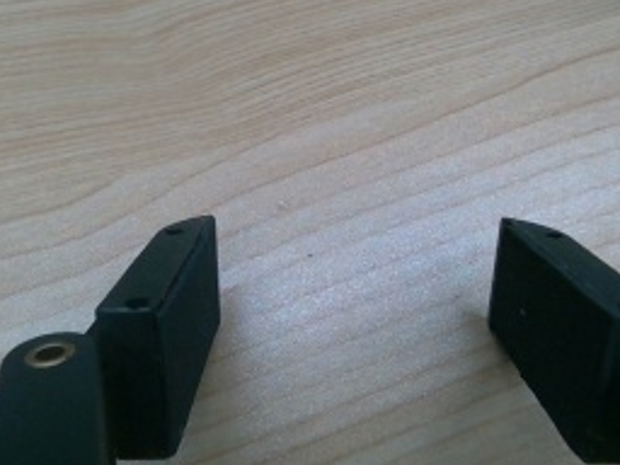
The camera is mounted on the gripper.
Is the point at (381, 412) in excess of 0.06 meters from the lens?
Yep

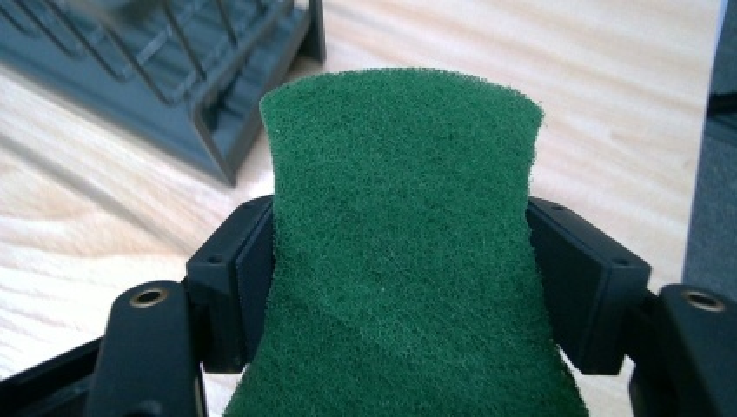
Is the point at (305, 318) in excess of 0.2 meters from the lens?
Nope

